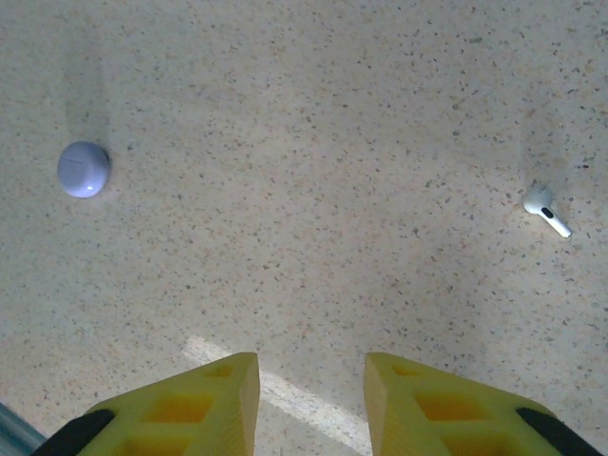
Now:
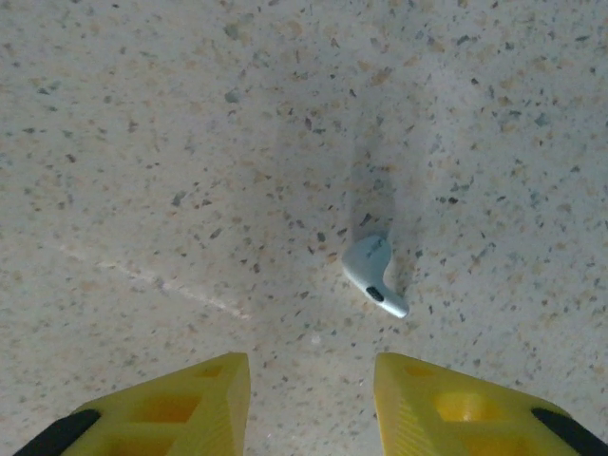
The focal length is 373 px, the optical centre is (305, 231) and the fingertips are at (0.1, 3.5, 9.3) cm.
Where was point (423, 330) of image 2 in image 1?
[586, 250]
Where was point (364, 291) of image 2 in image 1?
[540, 213]
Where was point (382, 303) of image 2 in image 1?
[553, 220]
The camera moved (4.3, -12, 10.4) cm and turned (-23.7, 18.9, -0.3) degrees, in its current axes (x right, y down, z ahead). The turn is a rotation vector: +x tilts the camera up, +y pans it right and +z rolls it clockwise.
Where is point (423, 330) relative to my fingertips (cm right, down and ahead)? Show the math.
In image 1: (586, 250)
Lens distortion: small
Corrected for the turn = (586, 250) rotated by (23.7, -18.9, 0.3) degrees = (437, 100)
Disparity in y = 100 − 330 = -230 px
Pixels from centre = 100 − 231 = -131 px
Depth = (focal length × move down − pixels from centre × move ahead) / disparity = (373 × (-12) − (-131) × 10.4) / (-230) = (-4476 − (-1362.4)) / (-230) = -3113.6 / (-230) = 13.5 cm
Right of the camera = (x − centre x) × depth / focal length = (423 − 305) × 13.5 / 373 = 4.3 cm
Down from the camera = (y − centre y) × depth / focal length = (330 − 231) × 13.5 / 373 = 3.6 cm
Offset = (right, down, depth) − fingertips = (4.3, 3.6, 13.5) − (0.1, 3.5, 9.3) = (4.2, 0.1, 4.2) cm
Between the fingers? no
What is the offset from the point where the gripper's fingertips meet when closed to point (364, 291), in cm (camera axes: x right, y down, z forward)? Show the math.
In image 1: (540, 213)
Lens distortion: small
Corrected for the turn = (540, 213) rotated by (23.7, -18.9, 0.3) degrees = (407, 60)
Disparity in y = 60 − 291 = -231 px
Pixels from centre = 60 − 231 = -171 px
Depth = (focal length × move down − pixels from centre × move ahead) / disparity = (373 × (-12) − (-171) × 10.4) / (-231) = (-4476 − (-1778.4)) / (-231) = -2697.6 / (-231) = 11.7 cm
Right of the camera = (x − centre x) × depth / focal length = (364 − 305) × 11.7 / 373 = 1.9 cm
Down from the camera = (y − centre y) × depth / focal length = (291 − 231) × 11.7 / 373 = 1.9 cm
Offset = (right, down, depth) − fingertips = (1.9, 1.9, 11.7) − (0.1, 3.5, 9.3) = (1.8, -1.6, 2.4) cm
Between the fingers? no
